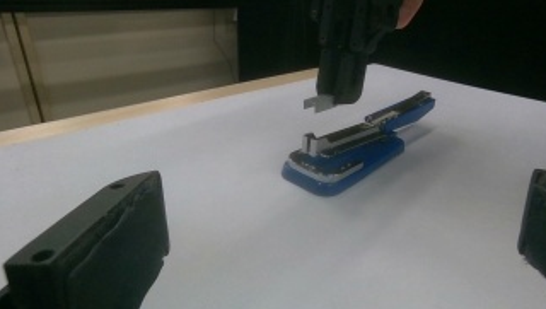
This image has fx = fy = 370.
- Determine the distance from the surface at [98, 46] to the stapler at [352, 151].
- 140.4 cm
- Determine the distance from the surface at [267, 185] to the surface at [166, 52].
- 147.9 cm
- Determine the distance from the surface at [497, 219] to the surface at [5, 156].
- 40.7 cm
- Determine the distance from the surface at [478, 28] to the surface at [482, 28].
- 0.7 cm
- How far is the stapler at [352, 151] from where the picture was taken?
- 31.6 cm
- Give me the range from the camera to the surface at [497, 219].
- 26.2 cm
